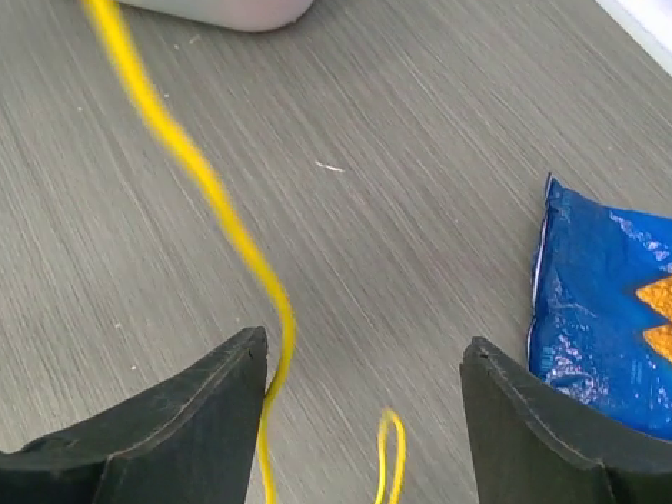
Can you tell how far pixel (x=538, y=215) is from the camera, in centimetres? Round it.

Maybe 44 cm.

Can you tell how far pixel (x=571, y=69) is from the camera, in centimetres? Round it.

Maybe 51 cm.

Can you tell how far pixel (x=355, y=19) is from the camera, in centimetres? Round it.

Maybe 54 cm.

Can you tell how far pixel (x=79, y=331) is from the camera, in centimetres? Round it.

Maybe 41 cm.

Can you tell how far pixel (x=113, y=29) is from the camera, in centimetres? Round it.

Maybe 53 cm.

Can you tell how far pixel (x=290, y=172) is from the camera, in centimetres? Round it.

Maybe 46 cm.

